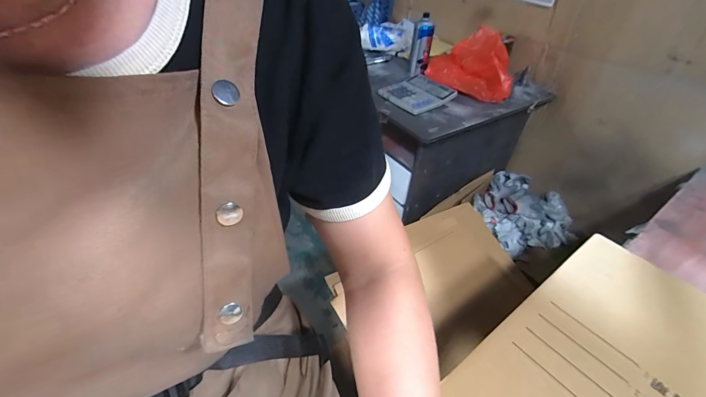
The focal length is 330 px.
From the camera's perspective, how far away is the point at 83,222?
0.157 meters

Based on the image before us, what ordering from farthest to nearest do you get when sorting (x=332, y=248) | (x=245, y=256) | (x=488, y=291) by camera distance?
(x=488, y=291), (x=332, y=248), (x=245, y=256)

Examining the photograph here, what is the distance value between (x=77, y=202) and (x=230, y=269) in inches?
3.27

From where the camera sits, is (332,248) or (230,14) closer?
(230,14)

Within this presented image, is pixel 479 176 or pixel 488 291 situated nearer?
pixel 488 291

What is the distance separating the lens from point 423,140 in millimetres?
883

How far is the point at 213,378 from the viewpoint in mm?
306

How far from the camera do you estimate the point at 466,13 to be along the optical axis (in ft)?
4.567

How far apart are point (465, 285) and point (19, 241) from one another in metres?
1.025

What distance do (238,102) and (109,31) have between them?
61 millimetres

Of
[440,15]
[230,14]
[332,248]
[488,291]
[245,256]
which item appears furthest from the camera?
[440,15]

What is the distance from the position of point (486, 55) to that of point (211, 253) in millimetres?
1128

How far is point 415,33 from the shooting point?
114.1cm

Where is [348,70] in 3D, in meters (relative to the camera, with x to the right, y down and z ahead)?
(-0.003, -0.087, 0.223)

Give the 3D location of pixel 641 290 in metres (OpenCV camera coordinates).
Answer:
(0.455, 0.145, 0.521)

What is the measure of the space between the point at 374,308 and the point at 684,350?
1.604 ft

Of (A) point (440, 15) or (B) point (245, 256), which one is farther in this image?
(A) point (440, 15)

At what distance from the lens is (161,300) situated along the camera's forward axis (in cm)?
18.1

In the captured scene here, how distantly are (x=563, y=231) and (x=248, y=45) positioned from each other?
1.316 metres

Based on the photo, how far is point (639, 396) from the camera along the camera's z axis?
38.7 cm

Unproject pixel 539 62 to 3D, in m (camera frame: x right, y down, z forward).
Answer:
(0.695, -0.507, 1.231)

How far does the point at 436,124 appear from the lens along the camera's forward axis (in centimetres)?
90.9

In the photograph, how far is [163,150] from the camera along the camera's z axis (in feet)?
0.562
